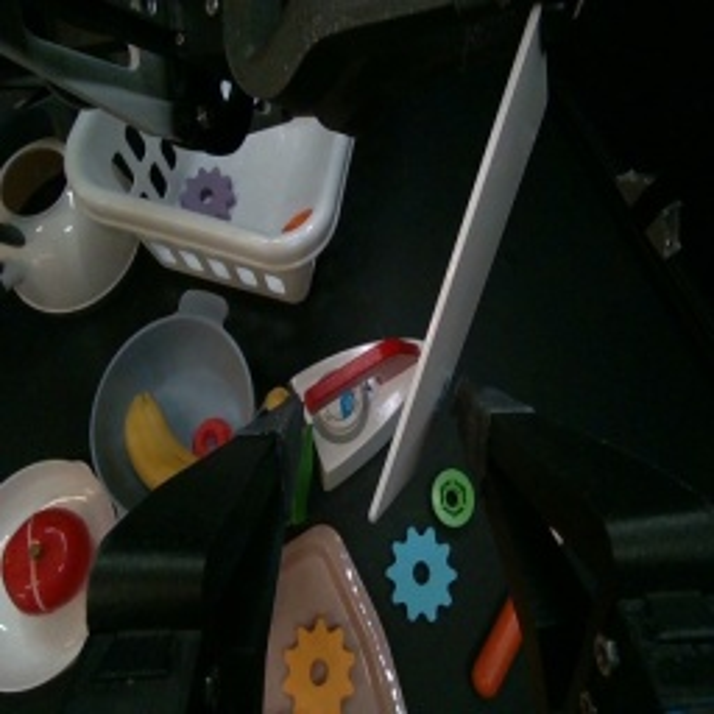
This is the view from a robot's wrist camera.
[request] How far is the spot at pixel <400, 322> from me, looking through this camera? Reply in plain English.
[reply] That's 36.3 cm.
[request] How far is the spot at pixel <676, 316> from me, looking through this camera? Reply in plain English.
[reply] That's 36.6 cm.
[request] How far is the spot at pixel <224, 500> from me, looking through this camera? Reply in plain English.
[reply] That's 8.5 cm.
